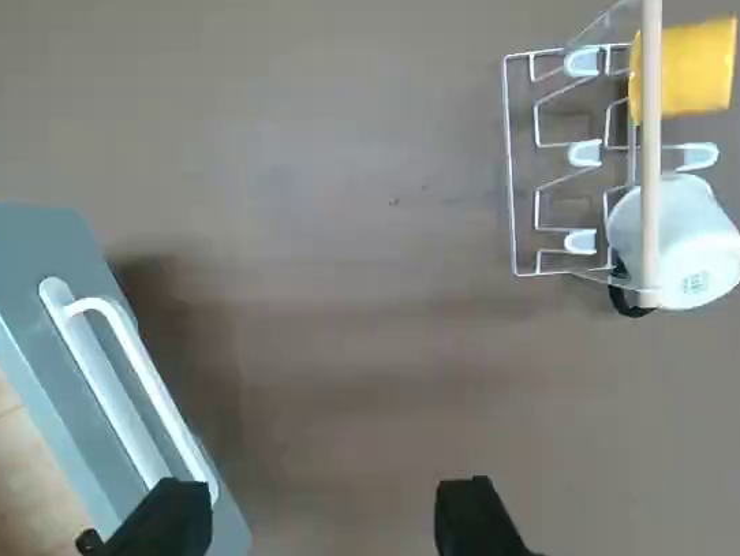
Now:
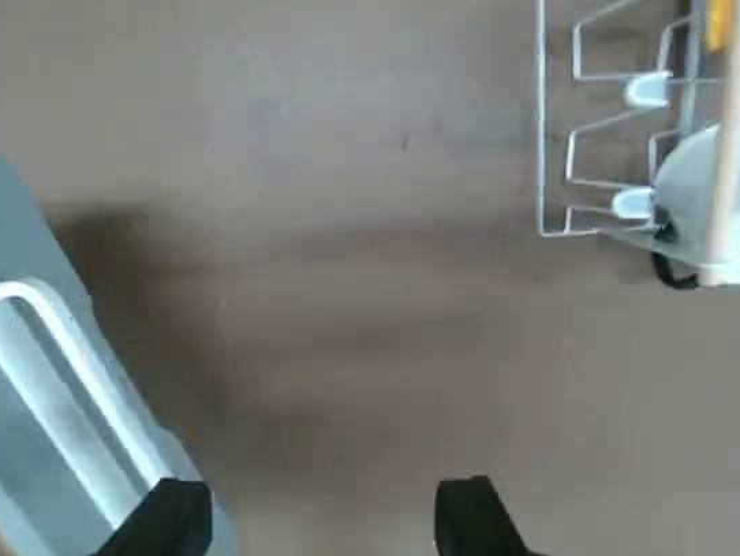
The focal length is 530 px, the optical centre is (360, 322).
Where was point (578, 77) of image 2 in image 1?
[539, 145]
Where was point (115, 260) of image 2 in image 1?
[149, 300]
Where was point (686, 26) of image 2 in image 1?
[624, 105]
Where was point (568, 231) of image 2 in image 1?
[539, 271]
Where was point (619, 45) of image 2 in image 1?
[571, 120]
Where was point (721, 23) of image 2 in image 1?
[637, 105]
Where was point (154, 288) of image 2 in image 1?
[182, 325]
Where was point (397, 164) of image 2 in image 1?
[392, 217]
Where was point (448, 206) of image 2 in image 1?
[436, 252]
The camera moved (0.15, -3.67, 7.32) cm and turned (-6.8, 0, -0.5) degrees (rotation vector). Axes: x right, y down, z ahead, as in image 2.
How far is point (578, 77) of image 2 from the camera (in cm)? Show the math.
Match in image 1: (539, 145)
Lens distortion: small
With the camera's turn undone = (539, 145) rotated by (6.8, 0, 0.5) degrees = (550, 74)
Shift in x = 550 - 578 = -28 px
Pixels from centre = 550 - 360 = 190 px
Depth = (focal length * move right - pixels from centre * move ahead) / shift = (530 * 0.15 - 190 * 7.32) / (-28) = (79.5 - 1390.8) / (-28) = -1311.3 / (-28) = 46.8 cm
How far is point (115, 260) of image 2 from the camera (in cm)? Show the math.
Match in image 1: (149, 300)
Lens distortion: small
With the camera's turn undone = (149, 300) rotated by (6.8, 0, 0.5) degrees = (147, 235)
Shift in x = 147 - 115 = 32 px
Pixels from centre = 147 - 360 = -213 px
Depth = (focal length * move right - pixels from centre * move ahead) / shift = (530 * 0.15 - (-213) * 7.32) / 32 = (79.5 - (-1559.16)) / 32 = 1638.66 / 32 = 51.2 cm
